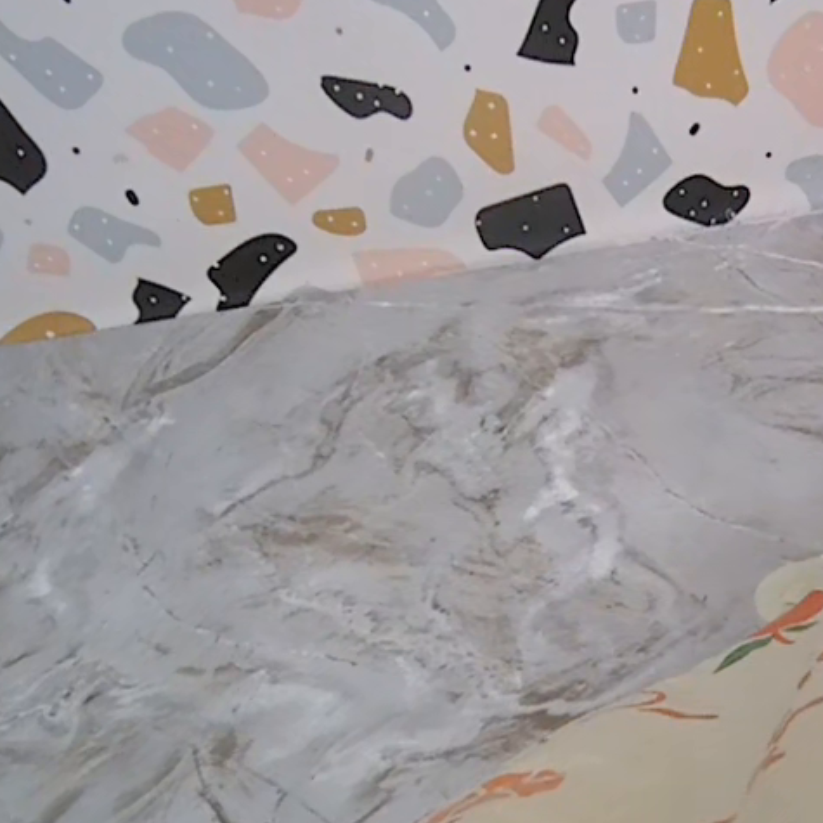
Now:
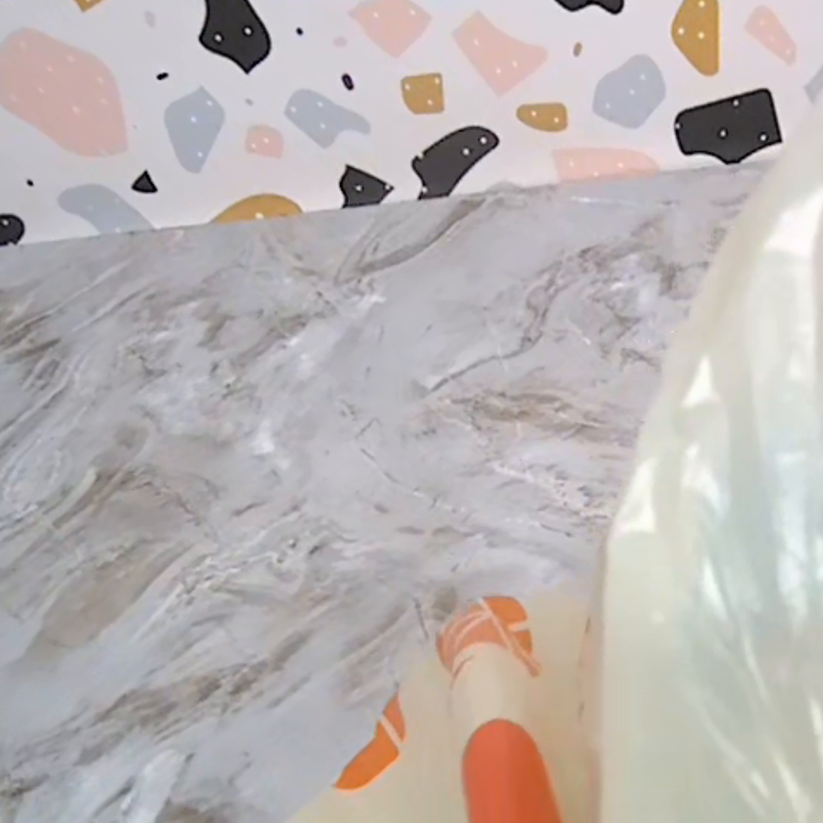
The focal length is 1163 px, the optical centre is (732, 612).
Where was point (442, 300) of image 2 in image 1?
[234, 419]
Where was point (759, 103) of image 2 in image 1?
[558, 197]
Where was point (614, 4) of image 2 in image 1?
[402, 110]
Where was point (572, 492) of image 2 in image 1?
[359, 619]
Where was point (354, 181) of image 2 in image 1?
[148, 294]
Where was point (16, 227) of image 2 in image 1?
out of view
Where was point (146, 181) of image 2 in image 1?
out of view
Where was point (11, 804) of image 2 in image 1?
out of view
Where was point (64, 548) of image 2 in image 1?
out of view
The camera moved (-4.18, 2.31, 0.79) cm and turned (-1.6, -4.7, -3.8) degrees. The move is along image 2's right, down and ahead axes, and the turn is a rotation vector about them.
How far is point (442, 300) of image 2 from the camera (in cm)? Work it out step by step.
Same point in image 1: (234, 419)
Lens distortion: small, but non-square pixels can throw off triangulation
Depth ≈ 52.5 cm
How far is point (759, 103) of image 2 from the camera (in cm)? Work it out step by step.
Same point in image 1: (558, 197)
Lens distortion: small, but non-square pixels can throw off triangulation
Depth ≈ 62.8 cm
